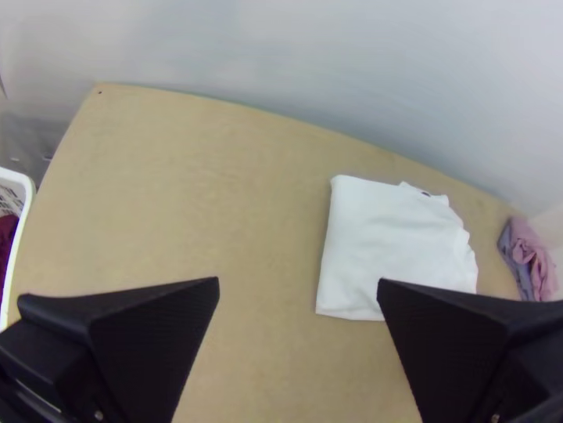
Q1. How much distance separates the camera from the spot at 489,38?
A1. 258 millimeters

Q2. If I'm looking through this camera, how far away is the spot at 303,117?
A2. 497 millimeters

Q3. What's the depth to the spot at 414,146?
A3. 530 millimeters

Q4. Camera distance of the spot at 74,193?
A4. 323 millimeters

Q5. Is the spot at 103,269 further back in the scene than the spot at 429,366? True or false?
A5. True

